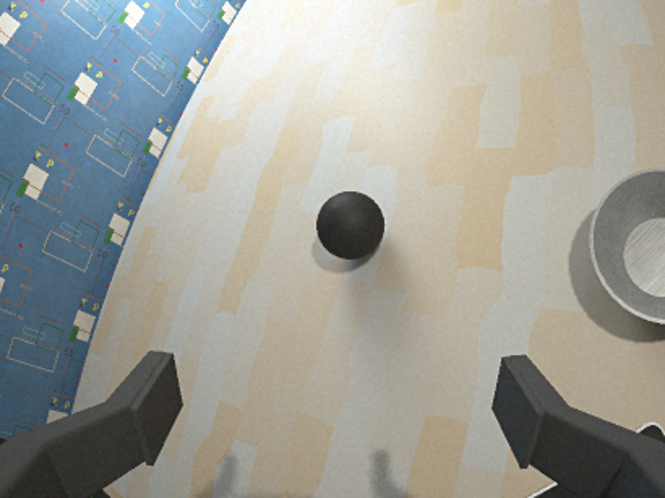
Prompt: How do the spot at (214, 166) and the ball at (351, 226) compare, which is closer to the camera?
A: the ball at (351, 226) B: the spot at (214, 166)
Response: A: the ball at (351, 226)

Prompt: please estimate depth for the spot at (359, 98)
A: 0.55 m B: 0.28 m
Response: A: 0.55 m

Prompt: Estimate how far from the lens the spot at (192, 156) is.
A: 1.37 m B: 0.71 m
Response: B: 0.71 m

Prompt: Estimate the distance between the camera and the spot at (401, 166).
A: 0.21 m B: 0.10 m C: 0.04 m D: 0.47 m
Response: D: 0.47 m

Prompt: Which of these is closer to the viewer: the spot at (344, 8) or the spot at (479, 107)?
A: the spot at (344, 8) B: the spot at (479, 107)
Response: B: the spot at (479, 107)

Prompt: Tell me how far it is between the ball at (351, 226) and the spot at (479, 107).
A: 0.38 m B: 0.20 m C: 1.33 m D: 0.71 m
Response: B: 0.20 m

